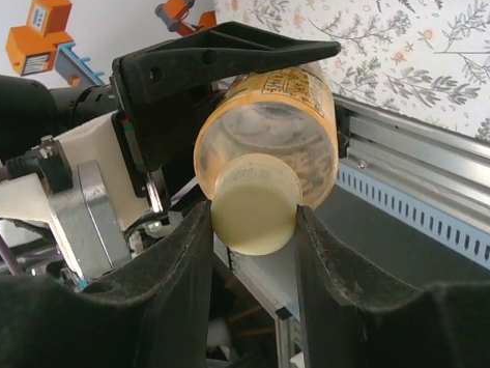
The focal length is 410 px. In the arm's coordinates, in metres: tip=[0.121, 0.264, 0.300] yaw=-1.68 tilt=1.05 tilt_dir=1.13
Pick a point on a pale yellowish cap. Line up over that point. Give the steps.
Pale yellowish cap: at (255, 208)
Where the gripper would land: (255, 210)
Offset right in the picture ≈ 0.004 m
Offset up in the picture ≈ 0.004 m
Picture right, in the arm's axes = (cos(yaw), sin(yaw)) = (cos(-1.68), sin(-1.68)) = (-0.109, -0.994)
Picture up, in the arm's axes = (-sin(yaw), cos(yaw)) = (0.994, -0.109)
Move = offset right · picture right + offset up · picture up = 0.004 · (-0.109, -0.994) + 0.004 · (0.994, -0.109) = (0.004, -0.004) m
Target = tip + move = (0.121, 0.264) + (0.004, -0.004) = (0.125, 0.260) m
Length of the move = √(0.004² + (-0.004)²) = 0.006 m
Already lined up (within 0.02 m)? 0.006 < 0.02, so yes
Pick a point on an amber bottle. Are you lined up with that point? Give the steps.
Amber bottle: at (268, 129)
Where the gripper would land: (255, 210)
Offset right in the picture ≈ -0.031 m (measured in the arm's xy plane; from this camera angle, the point appears right of the landing spot)
Offset up in the picture ≈ 0.012 m
Picture right, in the arm's axes = (cos(yaw), sin(yaw)) = (cos(-1.68), sin(-1.68)) = (-0.109, -0.994)
Picture up, in the arm's axes = (-sin(yaw), cos(yaw)) = (0.994, -0.109)
Move = offset right · picture right + offset up · picture up = -0.031 · (-0.109, -0.994) + 0.012 · (0.994, -0.109) = (0.015, 0.030) m
Target = tip + move = (0.121, 0.264) + (0.015, 0.030) = (0.136, 0.294) m
Length of the move = √(0.015² + 0.030²) = 0.034 m
Lined up (within 0.02 m)? 0.034 ≥ 0.02, so no
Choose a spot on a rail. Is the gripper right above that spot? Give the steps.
Rail: at (465, 170)
Where the gripper would land: (255, 210)
Offset right in the picture ≈ -0.078 m (measured in the arm's xy plane; from this camera angle, the point appears right of the landing spot)
Offset up in the picture ≈ -0.133 m (measured in the arm's xy plane; from this camera angle, the point appears above the landing spot)
Picture right, in the arm's axes = (cos(yaw), sin(yaw)) = (cos(-1.68), sin(-1.68)) = (-0.109, -0.994)
Picture up, in the arm's axes = (-sin(yaw), cos(yaw)) = (0.994, -0.109)
Move = offset right · picture right + offset up · picture up = -0.078 · (-0.109, -0.994) + (-0.133) · (0.994, -0.109) = (-0.124, 0.092) m
Target = tip + move = (0.121, 0.264) + (-0.124, 0.092) = (-0.003, 0.356) m
Length of the move = √((-0.124)² + 0.092²) = 0.154 m
Lined up (within 0.02 m)? 0.154 ≥ 0.02, so no
